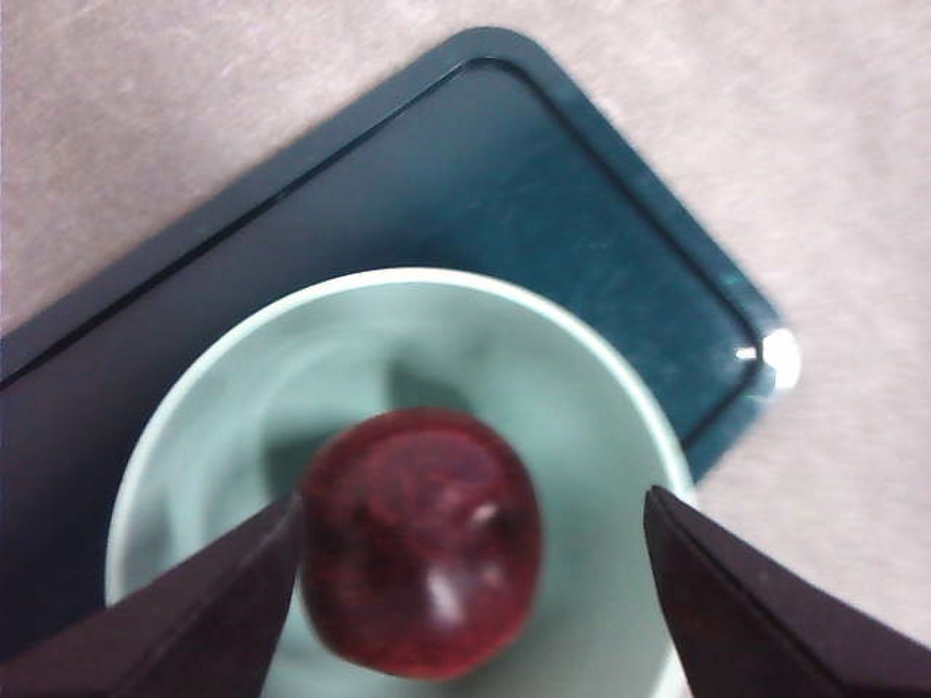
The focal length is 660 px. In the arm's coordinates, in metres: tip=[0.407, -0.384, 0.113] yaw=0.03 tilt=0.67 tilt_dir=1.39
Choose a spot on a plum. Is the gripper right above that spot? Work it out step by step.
Plum: at (424, 543)
Where the gripper would land: (465, 514)
Offset right in the picture ≈ -0.009 m
Offset up in the picture ≈ -0.006 m
Picture right, in the arm's axes = (cos(yaw), sin(yaw)) = (cos(0.03), sin(0.03)) = (1.000, 0.030)
Picture up, in the arm's axes = (-sin(yaw), cos(yaw)) = (-0.030, 1.000)
Move = offset right × picture right + offset up × picture up = -0.009 × (1.000, 0.030) + (-0.006) × (-0.030, 1.000) = (-0.009, -0.006) m
New position = tip + move = (0.407, -0.384) + (-0.009, -0.006) = (0.398, -0.390) m
Length of the move = √((-0.009)² + (-0.006)²) = 0.011 m
Lined up (within 0.02 m)? 0.011 < 0.02, so yes
